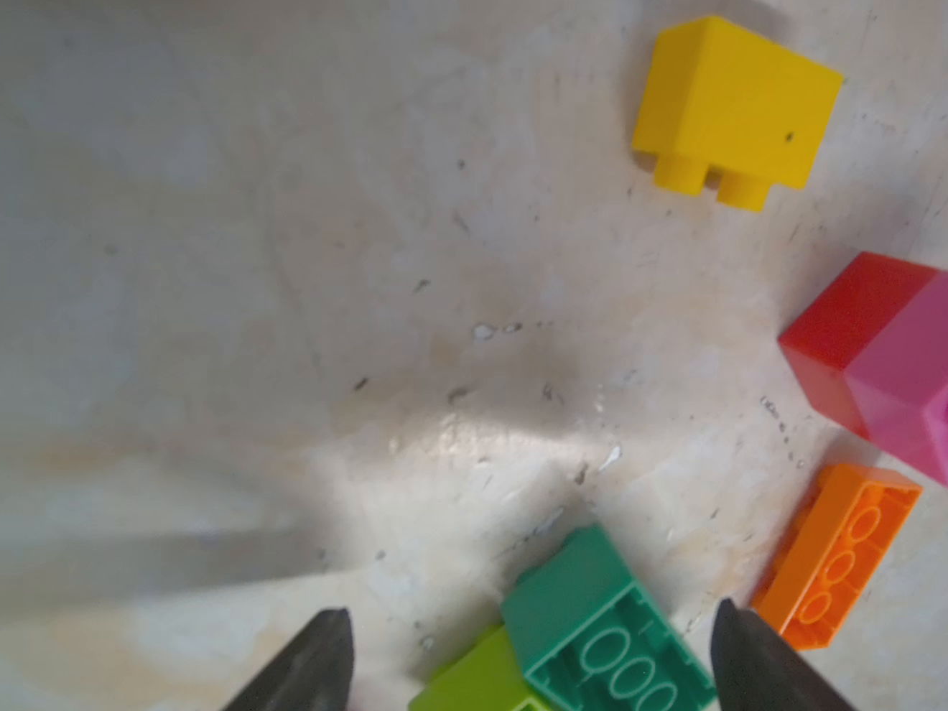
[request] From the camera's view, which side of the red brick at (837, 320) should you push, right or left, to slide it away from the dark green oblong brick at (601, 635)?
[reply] Left
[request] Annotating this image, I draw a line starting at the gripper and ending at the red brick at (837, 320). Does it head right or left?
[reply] Right
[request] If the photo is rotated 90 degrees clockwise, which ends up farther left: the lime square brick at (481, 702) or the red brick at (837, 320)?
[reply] The lime square brick
